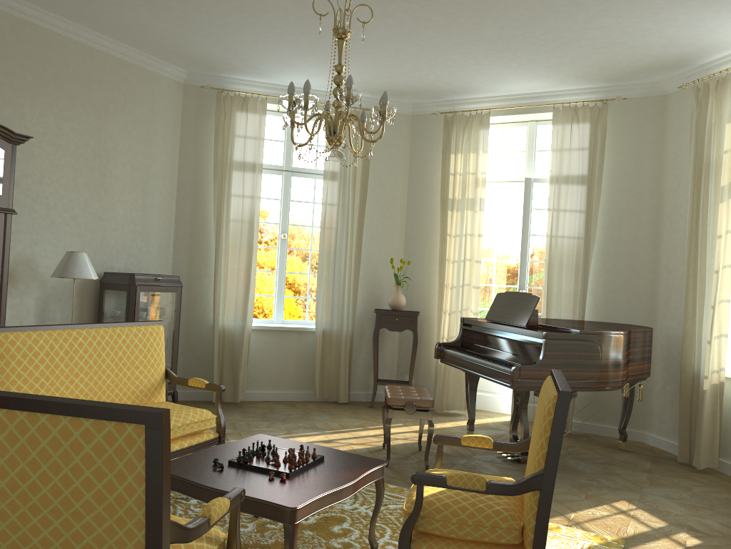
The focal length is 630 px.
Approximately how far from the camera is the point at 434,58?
19.8 ft

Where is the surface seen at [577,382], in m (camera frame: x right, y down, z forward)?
(1.58, 0.80, 4.71)

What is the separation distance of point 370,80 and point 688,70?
10.2ft

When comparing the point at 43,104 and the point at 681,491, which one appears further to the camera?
the point at 43,104

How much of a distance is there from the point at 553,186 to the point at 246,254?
11.1 ft

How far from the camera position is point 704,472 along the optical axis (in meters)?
5.38

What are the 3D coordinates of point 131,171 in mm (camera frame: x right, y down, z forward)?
(-2377, -1042, 6437)

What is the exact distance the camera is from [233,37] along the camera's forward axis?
5.80m

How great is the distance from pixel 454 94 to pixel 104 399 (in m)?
5.01

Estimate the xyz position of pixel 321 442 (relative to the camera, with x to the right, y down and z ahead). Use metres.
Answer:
(-0.39, 1.49, 5.62)

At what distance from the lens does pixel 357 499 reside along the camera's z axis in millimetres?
4208

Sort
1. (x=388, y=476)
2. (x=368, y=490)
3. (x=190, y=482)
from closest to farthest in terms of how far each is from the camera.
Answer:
(x=190, y=482) → (x=368, y=490) → (x=388, y=476)

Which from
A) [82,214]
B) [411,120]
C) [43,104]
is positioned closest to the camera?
[43,104]

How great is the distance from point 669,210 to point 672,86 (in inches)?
47.7

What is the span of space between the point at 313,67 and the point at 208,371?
11.4ft

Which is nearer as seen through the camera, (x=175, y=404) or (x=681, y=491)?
(x=175, y=404)

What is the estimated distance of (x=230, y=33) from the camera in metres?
5.72

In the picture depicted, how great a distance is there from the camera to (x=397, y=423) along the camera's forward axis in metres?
6.52

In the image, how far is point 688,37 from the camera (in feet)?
17.0

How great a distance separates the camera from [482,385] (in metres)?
7.49

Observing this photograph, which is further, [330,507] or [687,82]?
[687,82]

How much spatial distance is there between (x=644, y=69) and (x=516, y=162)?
178 cm

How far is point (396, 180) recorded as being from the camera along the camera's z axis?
768 cm
